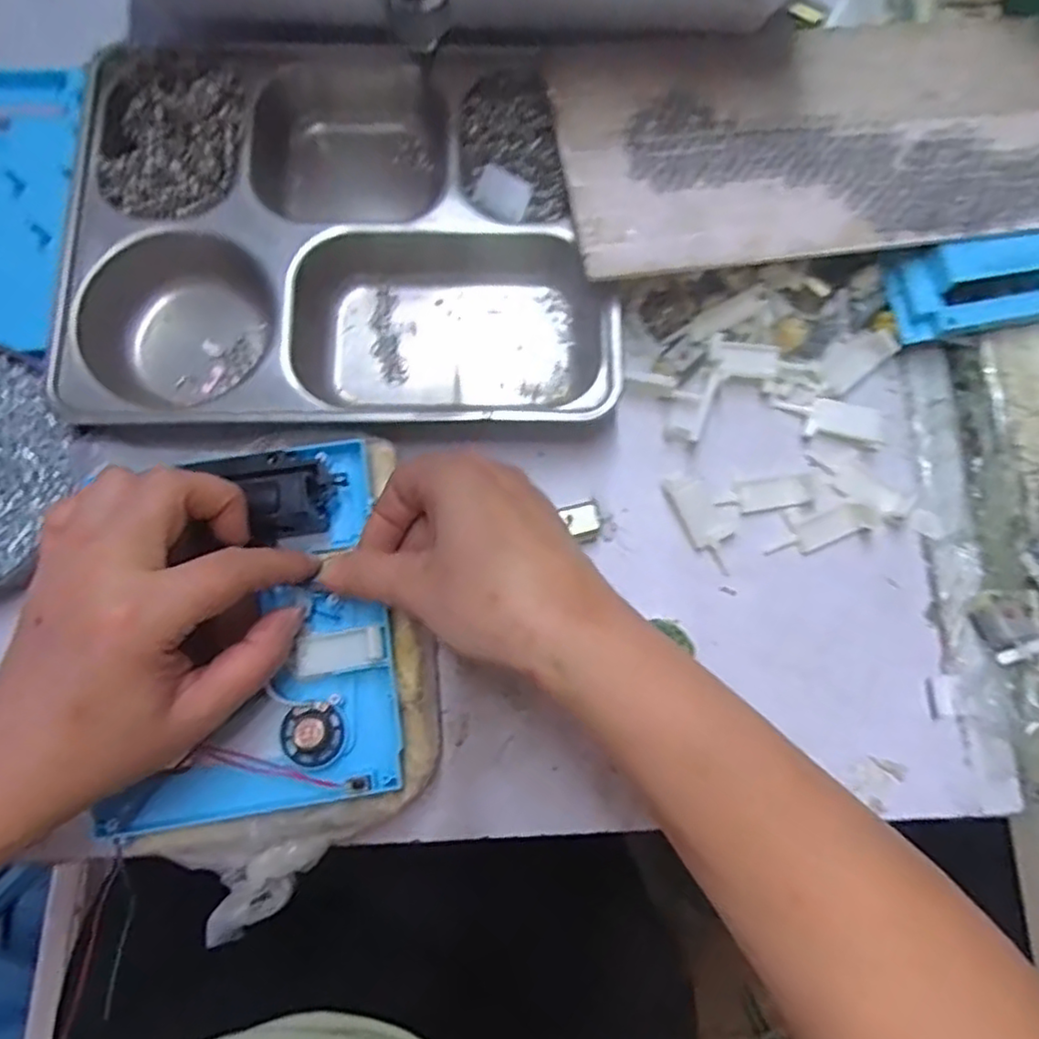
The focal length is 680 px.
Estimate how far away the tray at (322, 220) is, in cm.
36.6
